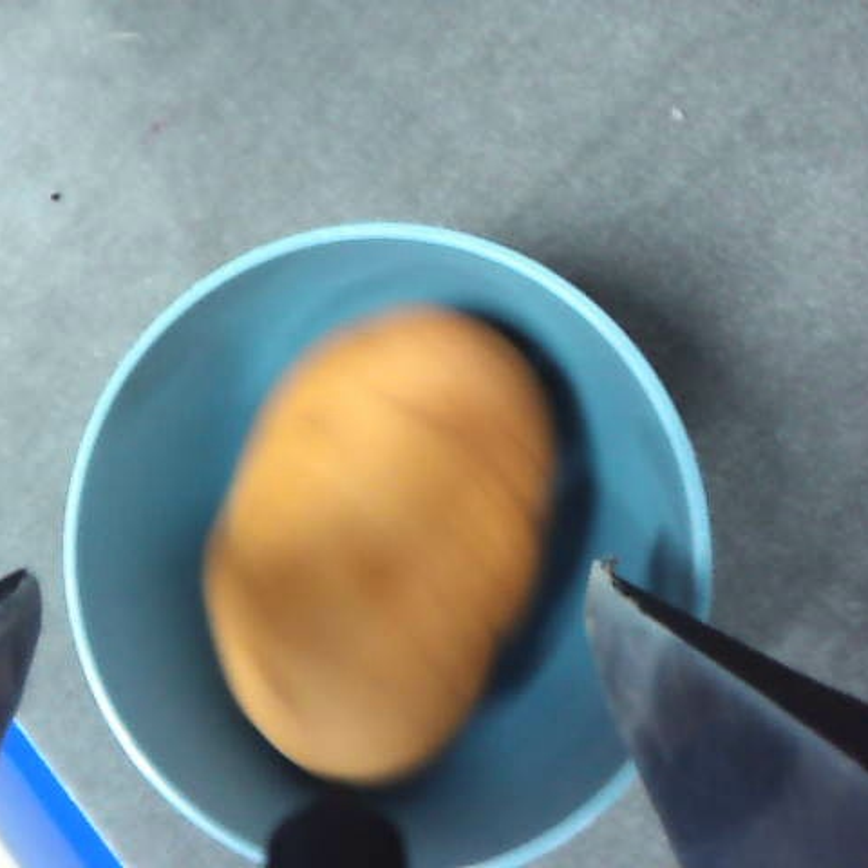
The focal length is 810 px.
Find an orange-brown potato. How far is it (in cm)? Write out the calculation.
Position in the image: (377, 541)
Endpoints: (293, 760), (471, 317)
Size in pixels = √((471 - 293)² + (760 - 317)²) = 477 px
Physical size ≈ 9.1 cm
Depth = focal length × physical size / size in pixels = 810 × 9.1 / 477 = 15.5 cm
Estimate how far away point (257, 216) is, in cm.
22.1
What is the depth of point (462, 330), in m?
0.161
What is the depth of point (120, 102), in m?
0.235
